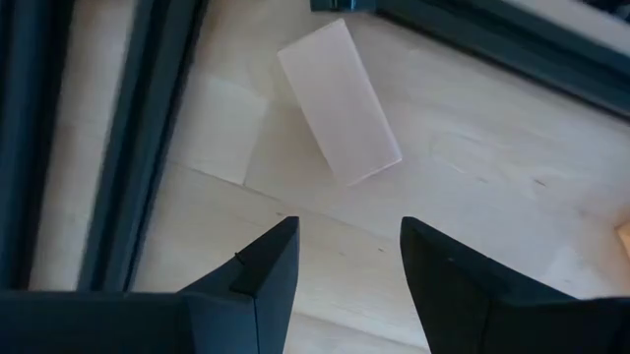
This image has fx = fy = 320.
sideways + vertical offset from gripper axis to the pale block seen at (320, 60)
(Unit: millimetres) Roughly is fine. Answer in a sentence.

The sideways and vertical offset from the gripper's axis to the pale block seen at (320, 60) is 9 millimeters left and 57 millimeters up.

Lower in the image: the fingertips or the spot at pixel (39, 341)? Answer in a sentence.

The spot at pixel (39, 341) is lower in the image.

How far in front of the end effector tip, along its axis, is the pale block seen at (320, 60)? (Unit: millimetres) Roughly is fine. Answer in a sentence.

Depth-wise, along the approach, the pale block seen at (320, 60) lies in front of the fingers by 42 millimeters.

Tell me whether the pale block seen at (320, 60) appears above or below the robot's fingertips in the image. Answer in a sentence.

The pale block seen at (320, 60) appears above the robot's fingertips in the image.

